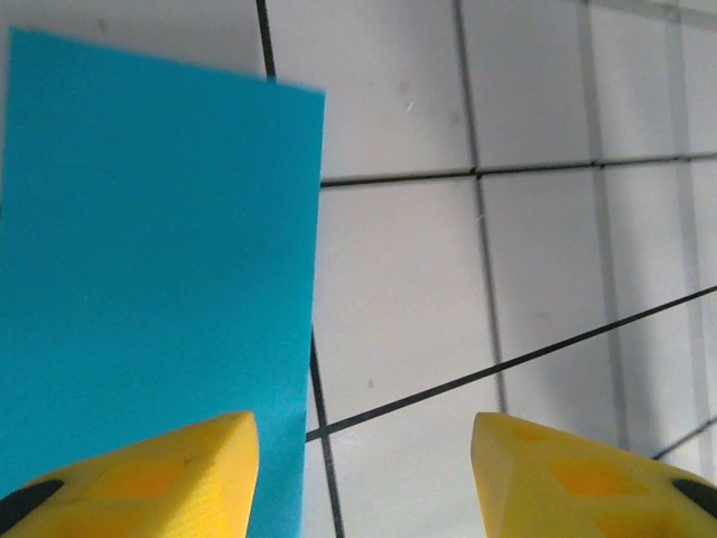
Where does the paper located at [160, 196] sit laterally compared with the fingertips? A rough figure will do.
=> 7 centimetres to the left, approximately.
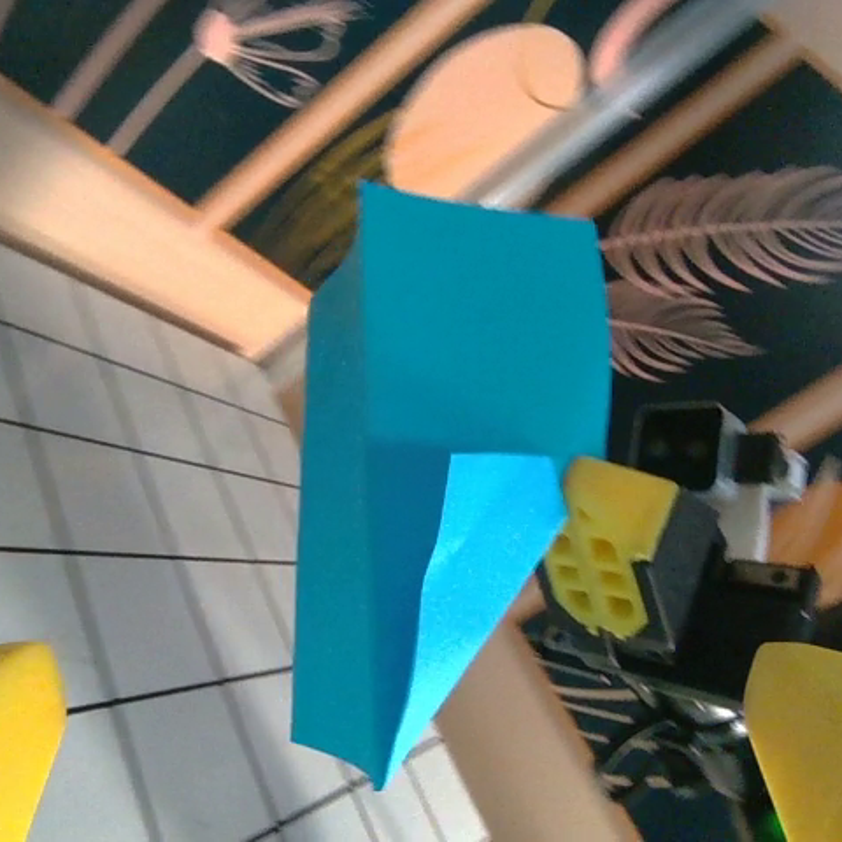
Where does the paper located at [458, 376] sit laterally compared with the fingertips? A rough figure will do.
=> 2 centimetres to the right, approximately.
